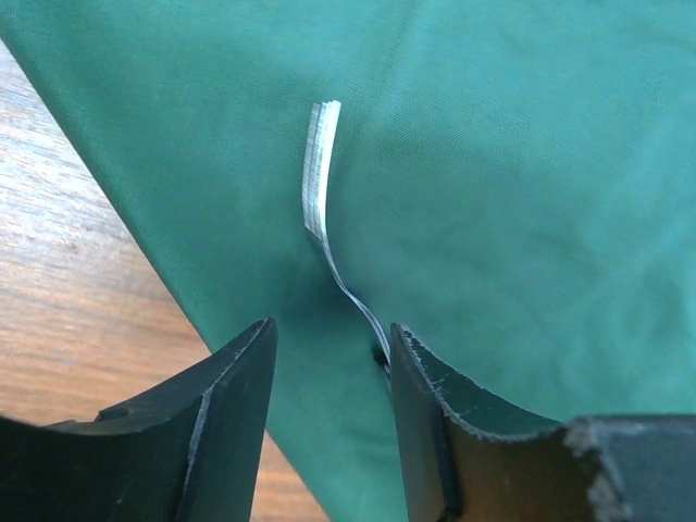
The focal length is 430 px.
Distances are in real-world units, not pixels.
distance the spot at pixel (162, 351) and the spot at pixel (318, 143) 9.9 cm
Is the spot at pixel (257, 460) in front of the spot at pixel (286, 367), as seen from the camera? yes
Is the spot at pixel (199, 46) nearer than 7 cm to the camera or not? no
Along the viewing direction, how far away is the spot at pixel (318, 143)? 15.0 cm
Camera-to-spot at pixel (162, 351) range? 16.3 cm
I need the actual distance from the spot at pixel (369, 139) to the spot at pixel (461, 401), not the on-screen one. 10.2 cm
